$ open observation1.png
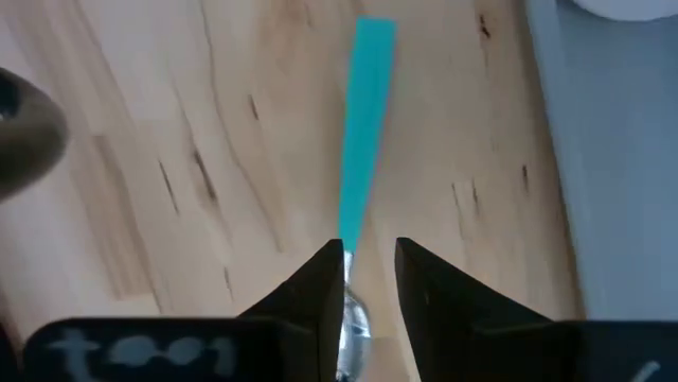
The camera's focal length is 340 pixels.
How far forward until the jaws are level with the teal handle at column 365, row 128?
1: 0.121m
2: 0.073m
2
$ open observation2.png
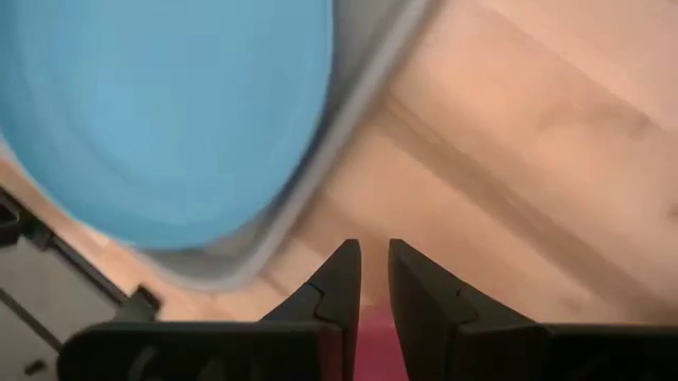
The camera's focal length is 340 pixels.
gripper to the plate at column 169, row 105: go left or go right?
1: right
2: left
2
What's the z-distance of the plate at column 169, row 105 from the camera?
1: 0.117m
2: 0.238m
2
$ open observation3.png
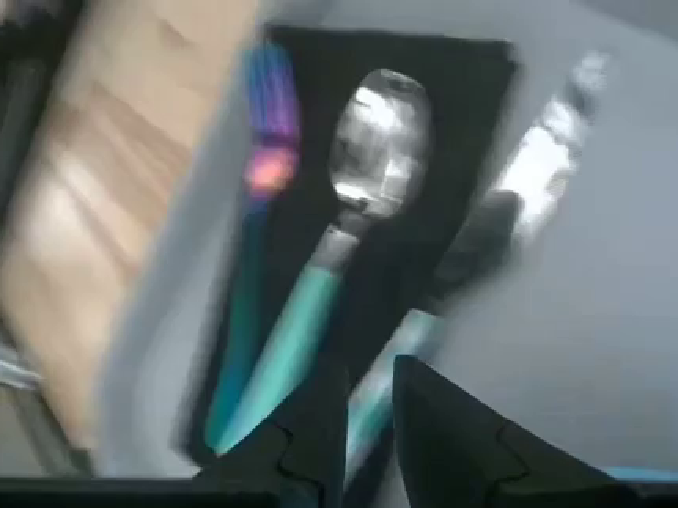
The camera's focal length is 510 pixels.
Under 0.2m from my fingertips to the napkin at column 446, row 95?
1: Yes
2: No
1
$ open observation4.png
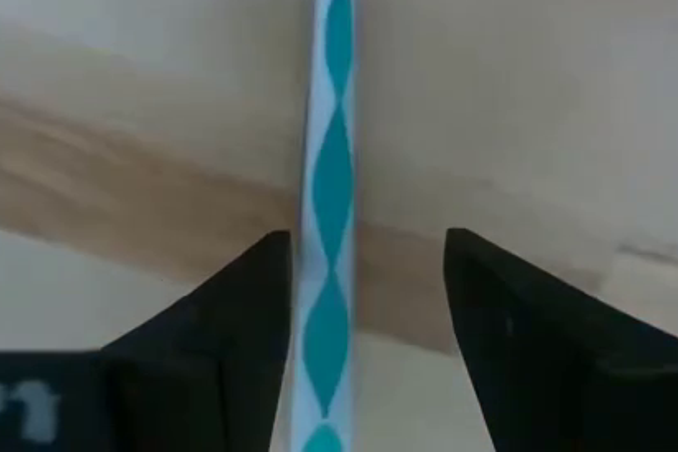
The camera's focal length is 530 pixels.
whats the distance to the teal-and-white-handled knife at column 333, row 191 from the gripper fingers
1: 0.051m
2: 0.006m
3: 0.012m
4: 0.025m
4
